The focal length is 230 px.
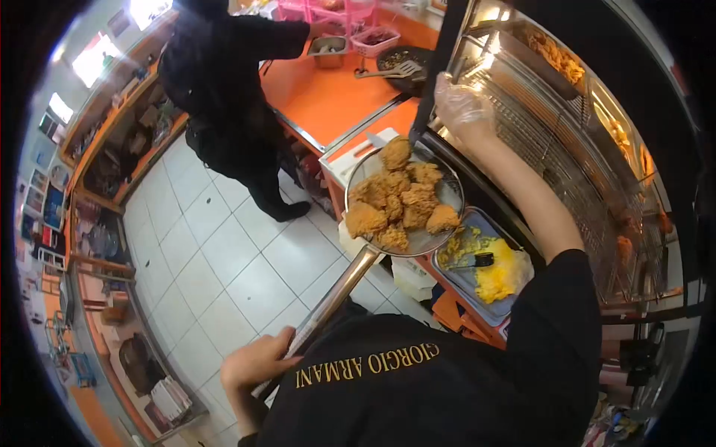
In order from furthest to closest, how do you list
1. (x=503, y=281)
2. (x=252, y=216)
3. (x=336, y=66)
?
(x=252, y=216), (x=336, y=66), (x=503, y=281)

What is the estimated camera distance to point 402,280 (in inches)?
44.31

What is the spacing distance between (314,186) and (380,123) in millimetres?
806

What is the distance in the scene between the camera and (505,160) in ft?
0.951

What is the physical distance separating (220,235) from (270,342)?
5.051 ft

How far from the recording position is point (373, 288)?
138.0 cm

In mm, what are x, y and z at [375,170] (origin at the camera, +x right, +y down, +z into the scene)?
(36, -156, 637)

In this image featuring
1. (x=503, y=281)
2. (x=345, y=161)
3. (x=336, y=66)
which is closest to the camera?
(x=503, y=281)

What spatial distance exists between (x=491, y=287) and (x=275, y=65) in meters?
1.171

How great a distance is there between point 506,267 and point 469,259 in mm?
112

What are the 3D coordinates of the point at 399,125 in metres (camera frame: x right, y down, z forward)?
(0.126, -0.343, 0.729)

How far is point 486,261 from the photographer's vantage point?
0.542 metres

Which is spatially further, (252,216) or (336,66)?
(252,216)

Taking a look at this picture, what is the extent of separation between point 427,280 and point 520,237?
0.547 metres

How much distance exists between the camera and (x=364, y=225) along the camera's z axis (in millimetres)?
498

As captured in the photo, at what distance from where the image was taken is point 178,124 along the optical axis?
66.39 inches

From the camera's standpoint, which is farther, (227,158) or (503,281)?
(227,158)

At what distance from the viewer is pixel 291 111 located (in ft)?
2.527

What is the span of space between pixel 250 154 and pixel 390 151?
59.0 cm

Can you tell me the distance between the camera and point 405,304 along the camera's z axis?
4.283 ft

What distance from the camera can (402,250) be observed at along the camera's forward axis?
0.510m

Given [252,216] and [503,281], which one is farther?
[252,216]

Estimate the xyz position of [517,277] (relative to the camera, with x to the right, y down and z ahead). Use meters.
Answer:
(0.427, 0.146, 0.517)
